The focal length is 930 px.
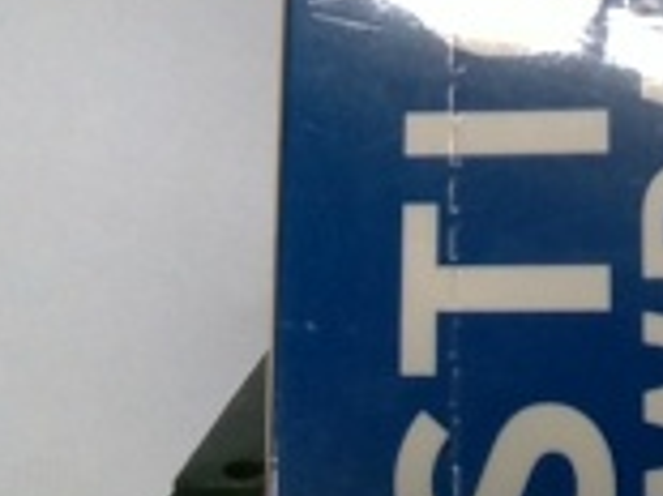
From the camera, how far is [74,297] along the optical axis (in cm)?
13.4

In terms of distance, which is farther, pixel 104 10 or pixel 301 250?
pixel 104 10

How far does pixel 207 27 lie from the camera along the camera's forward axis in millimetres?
135

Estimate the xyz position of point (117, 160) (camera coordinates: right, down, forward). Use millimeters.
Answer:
(-28, -11, 135)

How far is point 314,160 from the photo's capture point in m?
0.061

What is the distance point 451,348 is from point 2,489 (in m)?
0.095

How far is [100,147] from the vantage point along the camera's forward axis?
0.136 metres

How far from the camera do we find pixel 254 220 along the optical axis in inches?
5.09

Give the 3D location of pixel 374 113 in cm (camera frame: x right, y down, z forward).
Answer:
(0.3, -0.8, 6.0)

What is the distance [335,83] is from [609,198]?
0.019 m

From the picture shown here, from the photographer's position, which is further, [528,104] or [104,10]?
[104,10]

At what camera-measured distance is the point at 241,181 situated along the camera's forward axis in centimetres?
13.0

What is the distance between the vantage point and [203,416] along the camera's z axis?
0.127 meters

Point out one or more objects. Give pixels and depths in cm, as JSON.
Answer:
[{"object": "box", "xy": [630, 233], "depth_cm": 5.4}]

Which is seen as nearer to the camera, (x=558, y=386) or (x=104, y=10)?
(x=558, y=386)

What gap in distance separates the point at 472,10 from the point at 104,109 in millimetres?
86

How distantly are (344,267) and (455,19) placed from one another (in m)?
0.017

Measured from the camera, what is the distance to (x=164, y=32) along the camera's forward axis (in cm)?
13.6
